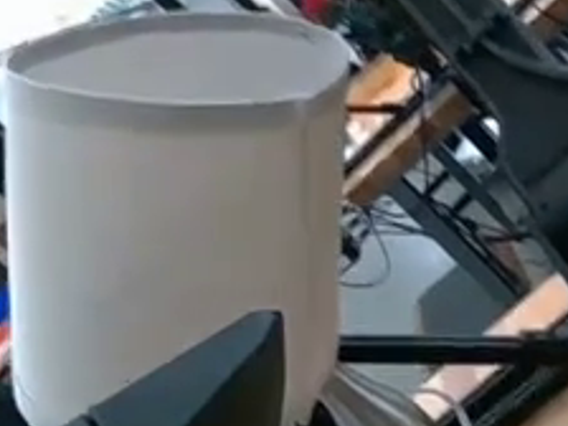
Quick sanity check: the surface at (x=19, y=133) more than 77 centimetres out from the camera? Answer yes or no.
No.

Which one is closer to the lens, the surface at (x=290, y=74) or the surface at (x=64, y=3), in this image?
The surface at (x=290, y=74).

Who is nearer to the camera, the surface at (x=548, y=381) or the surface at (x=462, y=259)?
The surface at (x=548, y=381).

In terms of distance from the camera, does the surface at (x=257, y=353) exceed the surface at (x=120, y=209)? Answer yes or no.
No.

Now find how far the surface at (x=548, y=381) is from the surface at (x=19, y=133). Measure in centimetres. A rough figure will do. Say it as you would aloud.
Fifty centimetres.

